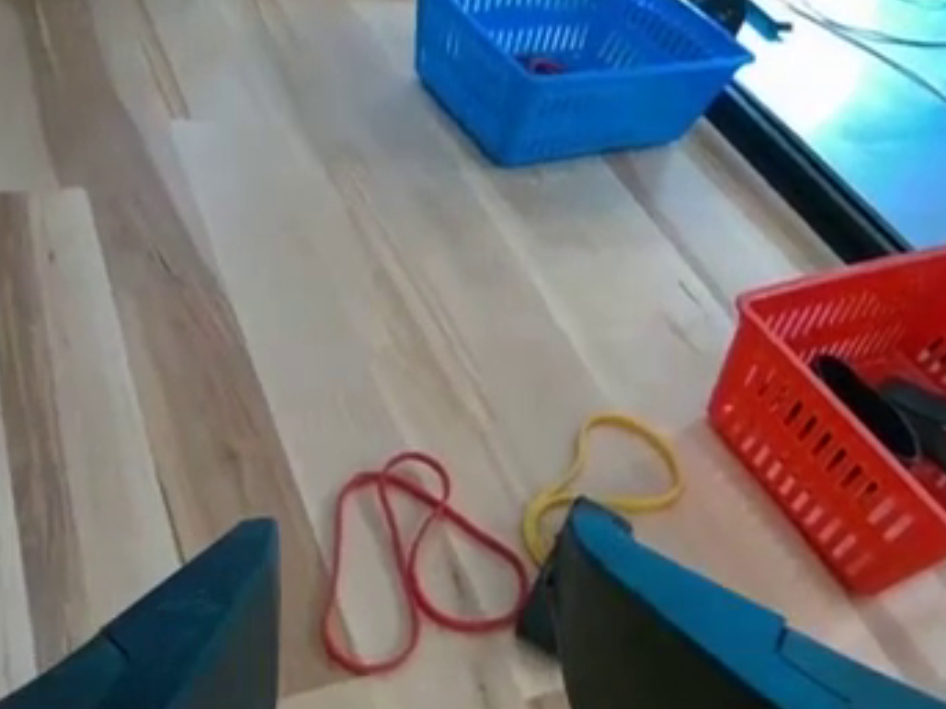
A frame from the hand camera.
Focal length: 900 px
[request] which way to nudge the arm for the red basket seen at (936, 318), left or right
(A) right (B) left
[reply] (A) right
[request] Along the approach direction, how far must the gripper still advance to reach the red basket?
(A) 282 millimeters (B) 136 millimeters
[reply] (A) 282 millimeters
